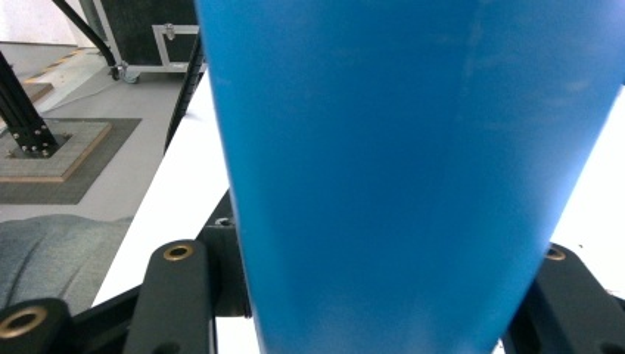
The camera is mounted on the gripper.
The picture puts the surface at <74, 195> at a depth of 47.7 inches.
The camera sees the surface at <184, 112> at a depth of 13.1 inches.
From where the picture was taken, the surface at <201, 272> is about 2.7 inches away.
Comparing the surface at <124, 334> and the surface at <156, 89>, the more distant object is the surface at <156, 89>.
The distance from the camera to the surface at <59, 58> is 89.8 inches.
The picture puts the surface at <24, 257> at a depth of 11.7 inches.
